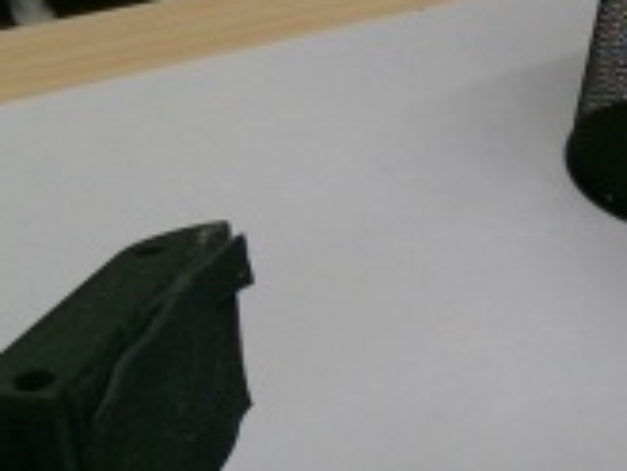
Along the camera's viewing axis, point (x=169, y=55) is 43 centimetres out.
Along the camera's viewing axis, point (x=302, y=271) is 29 centimetres out.
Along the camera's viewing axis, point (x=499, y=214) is 31 centimetres out.
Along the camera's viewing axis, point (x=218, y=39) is 44 centimetres out.
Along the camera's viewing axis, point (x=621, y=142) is 29 centimetres out.
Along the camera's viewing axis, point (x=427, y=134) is 35 centimetres out.
